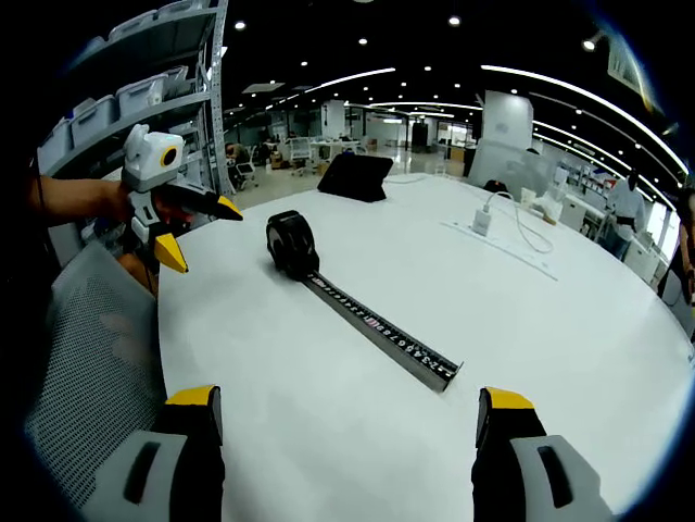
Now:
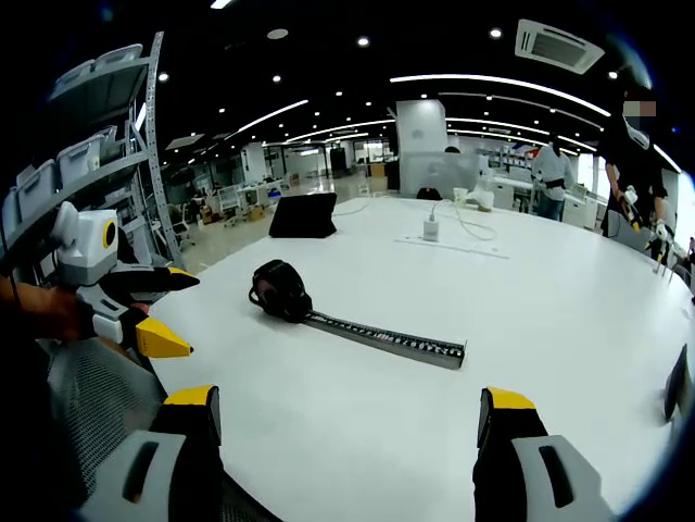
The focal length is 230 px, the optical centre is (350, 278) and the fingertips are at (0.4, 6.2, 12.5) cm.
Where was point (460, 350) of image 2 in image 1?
[451, 371]
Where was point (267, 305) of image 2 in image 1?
[275, 255]
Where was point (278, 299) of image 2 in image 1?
[283, 251]
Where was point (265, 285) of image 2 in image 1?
[275, 234]
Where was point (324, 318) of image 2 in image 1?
[324, 283]
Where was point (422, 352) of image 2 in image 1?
[408, 357]
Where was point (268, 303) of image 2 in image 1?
[276, 254]
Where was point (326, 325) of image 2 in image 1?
[323, 291]
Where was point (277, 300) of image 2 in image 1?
[282, 252]
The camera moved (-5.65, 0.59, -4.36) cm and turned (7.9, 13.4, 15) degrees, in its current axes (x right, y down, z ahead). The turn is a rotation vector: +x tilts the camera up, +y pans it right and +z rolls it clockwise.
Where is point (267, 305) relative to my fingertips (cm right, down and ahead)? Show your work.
In image 1: (275, 255)
Lens distortion: small
Corrected for the turn = (275, 255) rotated by (-7.9, -13.4, -15) degrees = (210, 316)
Parallax in x = 210 - 267 = -57 px
Pixels from centre = 210 - 350 = -140 px
Depth = (focal length * move right - pixels from centre * move ahead) / parallax = (230 * (-5.65) - (-140) * (-4.36)) / (-57) = (-1299.5 - 610.4) / (-57) = -1909.9 / (-57) = 33.5 cm
Right of the camera ≈ -12.6 cm
Down from the camera ≈ 4.1 cm
Offset = (right, down, depth) - fingertips = (-12.6, 4.1, 33.5) - (0.4, 6.2, 12.5) = (-13.0, -2.1, 21.0) cm
Between the fingers? no
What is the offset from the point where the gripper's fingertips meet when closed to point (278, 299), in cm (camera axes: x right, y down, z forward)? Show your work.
In image 1: (283, 251)
Lens distortion: small
Corrected for the turn = (283, 251) rotated by (-7.9, -13.4, -15) degrees = (219, 309)
Parallax in x = 219 - 278 = -59 px
Pixels from centre = 219 - 350 = -131 px
Depth = (focal length * move right - pixels from centre * move ahead) / parallax = (230 * (-5.65) - (-131) * (-4.36)) / (-59) = (-1299.5 - 571.16) / (-59) = -1870.66 / (-59) = 31.7 cm
Right of the camera ≈ -10.2 cm
Down from the camera ≈ 3.1 cm
Offset = (right, down, depth) - fingertips = (-10.2, 3.1, 31.7) - (0.4, 6.2, 12.5) = (-10.6, -3.1, 19.2) cm
Between the fingers? no
